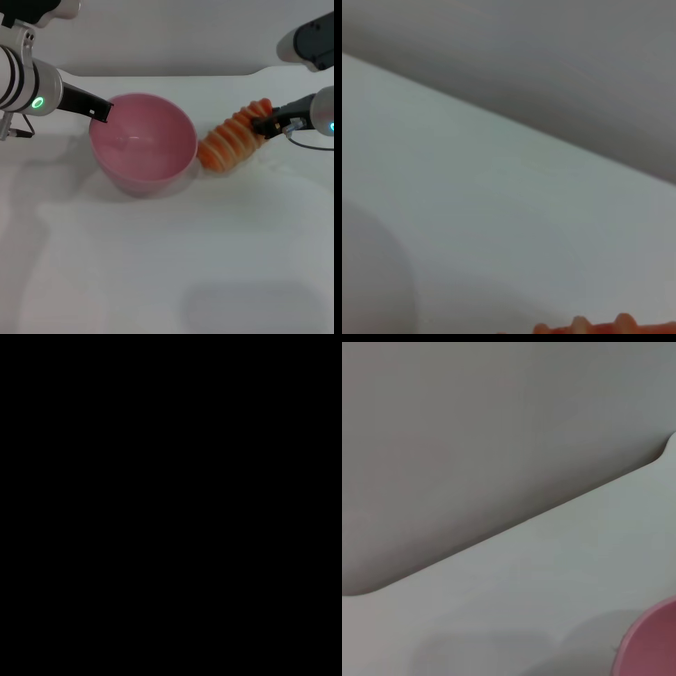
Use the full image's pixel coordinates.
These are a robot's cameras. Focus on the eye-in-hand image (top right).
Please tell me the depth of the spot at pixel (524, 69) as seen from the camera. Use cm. It's about 35.8 cm away.
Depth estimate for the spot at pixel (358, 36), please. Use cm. Somewhere near 40.7 cm.
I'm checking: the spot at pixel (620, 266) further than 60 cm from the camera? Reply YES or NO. NO
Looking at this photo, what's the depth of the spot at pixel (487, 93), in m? The camera is 0.389 m from the spot at pixel (487, 93).
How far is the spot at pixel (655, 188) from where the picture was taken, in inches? The spot at pixel (655, 188) sits about 13.5 in away.
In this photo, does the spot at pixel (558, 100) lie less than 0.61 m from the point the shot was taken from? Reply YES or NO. YES
